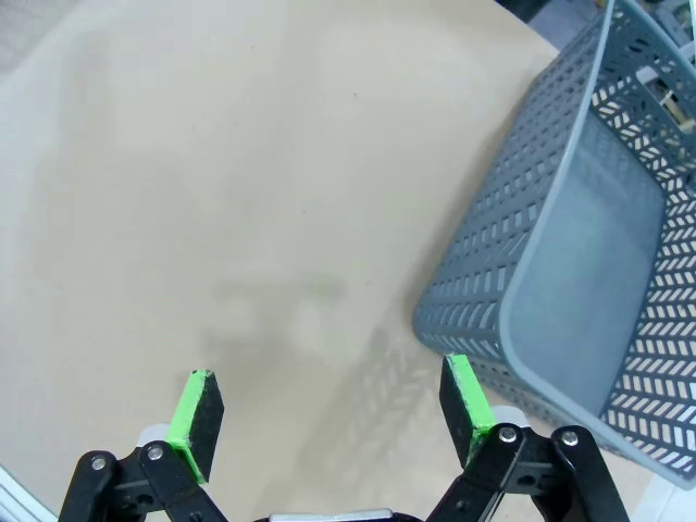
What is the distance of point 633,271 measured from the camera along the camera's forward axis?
0.31 meters

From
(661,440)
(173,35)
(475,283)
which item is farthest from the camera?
(173,35)

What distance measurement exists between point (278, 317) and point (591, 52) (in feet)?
0.85

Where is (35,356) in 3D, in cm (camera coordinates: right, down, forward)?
(-21.7, 5.9, 20.8)

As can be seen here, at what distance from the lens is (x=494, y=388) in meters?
0.25

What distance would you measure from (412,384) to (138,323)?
0.604ft

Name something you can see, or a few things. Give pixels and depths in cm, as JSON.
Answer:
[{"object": "bare table", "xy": [219, 162], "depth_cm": 24.9}]

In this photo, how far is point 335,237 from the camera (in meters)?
0.26

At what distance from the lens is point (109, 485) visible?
75 mm

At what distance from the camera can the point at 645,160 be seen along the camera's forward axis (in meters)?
0.32

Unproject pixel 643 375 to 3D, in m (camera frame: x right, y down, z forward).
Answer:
(0.248, 0.089, 0.262)

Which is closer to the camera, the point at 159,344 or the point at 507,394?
the point at 159,344

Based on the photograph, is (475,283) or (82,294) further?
(82,294)

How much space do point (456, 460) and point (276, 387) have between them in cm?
13.7

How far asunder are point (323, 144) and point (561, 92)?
0.535ft

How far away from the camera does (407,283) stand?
265 millimetres

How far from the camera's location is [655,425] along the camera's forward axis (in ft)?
0.73

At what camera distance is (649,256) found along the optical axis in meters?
0.32
